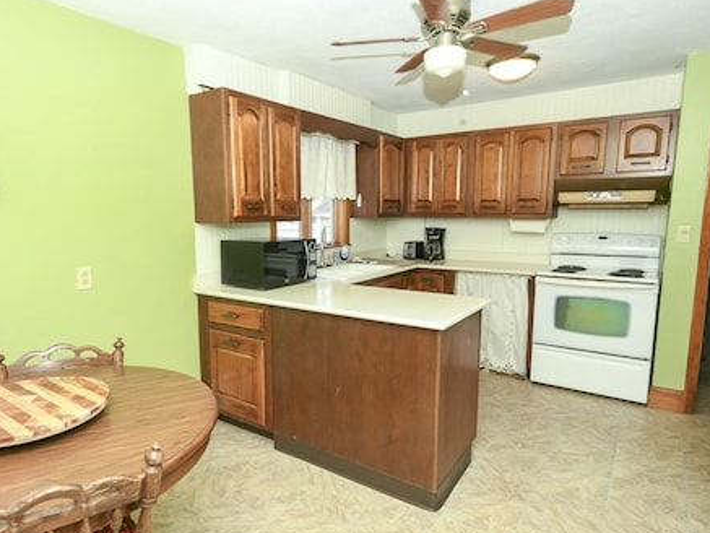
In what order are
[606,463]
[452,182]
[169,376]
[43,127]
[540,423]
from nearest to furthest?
[169,376] < [43,127] < [606,463] < [540,423] < [452,182]

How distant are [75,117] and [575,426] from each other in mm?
3467

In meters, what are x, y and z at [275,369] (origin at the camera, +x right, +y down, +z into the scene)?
(-0.46, 0.59, 2.49)

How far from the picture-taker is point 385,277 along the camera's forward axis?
11.5 feet

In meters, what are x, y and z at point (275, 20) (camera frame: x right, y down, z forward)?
(-0.43, -1.31, 2.37)

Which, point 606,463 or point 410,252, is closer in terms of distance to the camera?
point 606,463

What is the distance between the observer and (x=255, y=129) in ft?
9.03

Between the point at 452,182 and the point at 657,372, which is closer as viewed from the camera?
the point at 657,372

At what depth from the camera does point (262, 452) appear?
2.53 metres

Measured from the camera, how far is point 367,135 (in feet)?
12.5

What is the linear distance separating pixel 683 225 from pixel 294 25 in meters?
2.80

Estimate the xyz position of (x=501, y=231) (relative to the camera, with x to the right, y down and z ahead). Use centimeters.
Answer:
(138, -33, 427)

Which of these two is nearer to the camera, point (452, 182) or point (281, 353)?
point (281, 353)

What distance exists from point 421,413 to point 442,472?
334mm

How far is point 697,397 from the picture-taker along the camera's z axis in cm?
343

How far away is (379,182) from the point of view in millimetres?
4074

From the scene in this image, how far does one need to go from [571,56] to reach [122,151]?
9.36ft

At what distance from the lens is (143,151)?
2.53 metres

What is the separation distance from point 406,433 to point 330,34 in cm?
220

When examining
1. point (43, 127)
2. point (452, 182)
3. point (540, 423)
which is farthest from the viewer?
point (452, 182)

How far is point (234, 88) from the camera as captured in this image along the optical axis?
2925 mm

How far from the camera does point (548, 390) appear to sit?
138 inches

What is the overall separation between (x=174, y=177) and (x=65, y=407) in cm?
175
